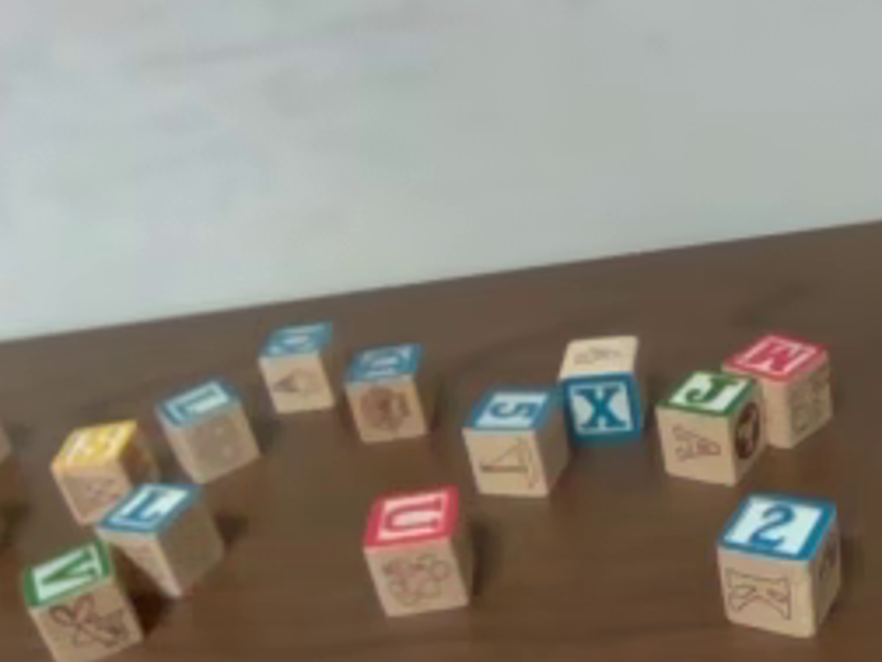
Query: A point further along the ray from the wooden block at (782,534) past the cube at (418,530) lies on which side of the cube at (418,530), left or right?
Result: Left.
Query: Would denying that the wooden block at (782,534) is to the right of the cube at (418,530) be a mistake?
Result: Yes.
